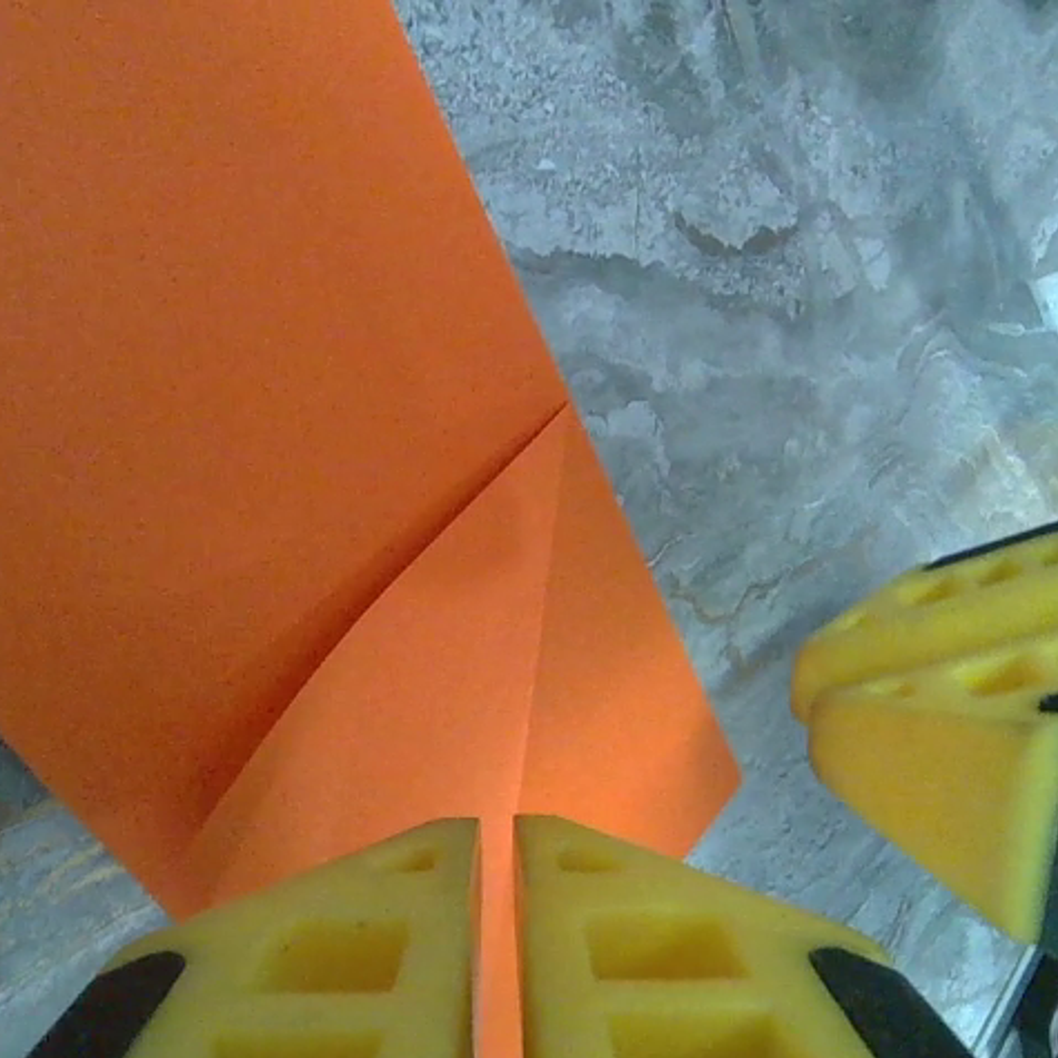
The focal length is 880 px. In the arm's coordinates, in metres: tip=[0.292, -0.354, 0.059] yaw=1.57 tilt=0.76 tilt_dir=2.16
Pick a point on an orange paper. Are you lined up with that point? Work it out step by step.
Orange paper: at (161, 388)
Where the gripper would land, going straight down: (318, 769)
Error right in the image: about -0.021 m
Error up in the image: about 0.053 m
Image right, in the arm's axes = (cos(yaw), sin(yaw)) = (cos(1.57), sin(1.57)) = (0.001, 1.000)
Image up, in the arm's axes = (-sin(yaw), cos(yaw)) = (-1.000, 0.001)
Move = error right * image right + error up * image up = -0.021 * (0.001, 1.000) + 0.053 * (-1.000, 0.001) = (-0.053, -0.021) m
Goal = tip + move = (0.292, -0.354) + (-0.053, -0.021) = (0.239, -0.375) m
Length of the move = sqrt((-0.053)^2 + (-0.021)^2) = 0.057 m
Lined up (within 0.02 m)? 0.057 >= 0.02, so no
